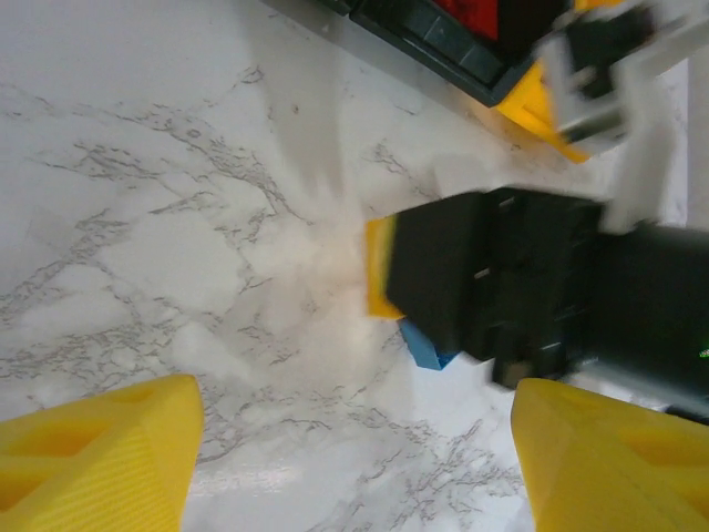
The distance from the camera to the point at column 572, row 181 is 16 in.
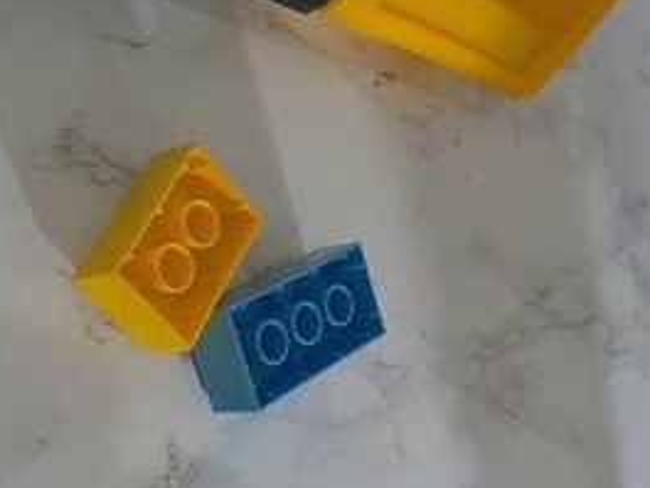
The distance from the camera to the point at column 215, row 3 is 12 in.
